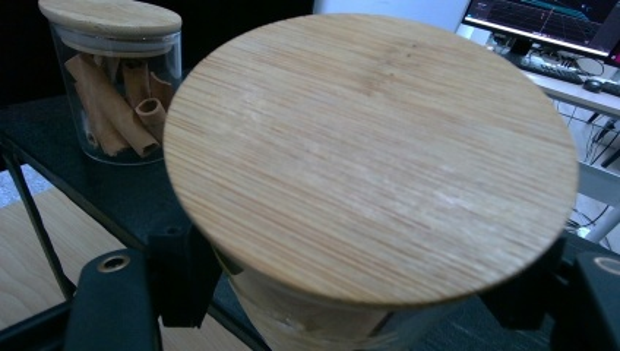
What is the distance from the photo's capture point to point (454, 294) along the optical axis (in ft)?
0.106

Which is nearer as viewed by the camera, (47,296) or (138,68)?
(138,68)

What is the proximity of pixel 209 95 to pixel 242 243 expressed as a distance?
2.6cm

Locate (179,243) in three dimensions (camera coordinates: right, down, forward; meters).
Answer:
(-0.027, 0.014, 0.067)

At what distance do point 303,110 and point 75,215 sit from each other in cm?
49.6

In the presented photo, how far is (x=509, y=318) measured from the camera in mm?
69

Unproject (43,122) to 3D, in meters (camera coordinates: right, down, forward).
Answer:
(-0.185, -0.038, 0.219)

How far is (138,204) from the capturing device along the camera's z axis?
176 millimetres

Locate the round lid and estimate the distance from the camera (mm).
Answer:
(373, 154), 44 mm

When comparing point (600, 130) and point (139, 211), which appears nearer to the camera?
point (139, 211)

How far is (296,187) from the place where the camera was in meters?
0.041

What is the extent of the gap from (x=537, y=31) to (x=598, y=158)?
5.925ft

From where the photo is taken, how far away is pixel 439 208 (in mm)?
39

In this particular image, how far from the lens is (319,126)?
4.7 cm

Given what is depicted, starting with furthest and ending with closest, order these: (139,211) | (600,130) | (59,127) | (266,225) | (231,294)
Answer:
(600,130), (59,127), (139,211), (231,294), (266,225)

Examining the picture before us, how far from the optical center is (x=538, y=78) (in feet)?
4.090

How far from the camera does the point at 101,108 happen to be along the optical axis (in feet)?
0.608

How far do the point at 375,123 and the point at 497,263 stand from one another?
0.024 metres
